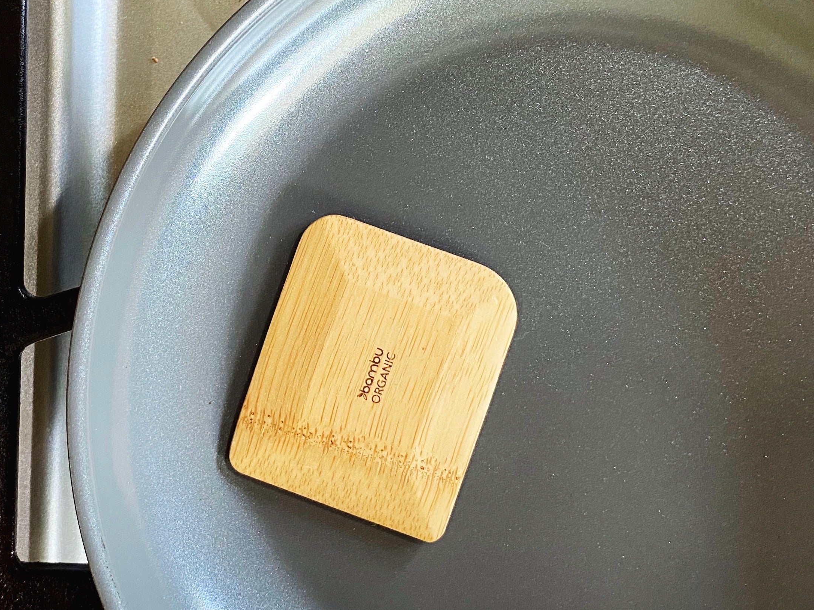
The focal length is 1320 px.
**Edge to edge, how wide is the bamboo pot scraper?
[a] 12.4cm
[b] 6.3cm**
[b] 6.3cm

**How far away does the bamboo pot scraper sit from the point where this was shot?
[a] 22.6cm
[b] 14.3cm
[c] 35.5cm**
[c] 35.5cm

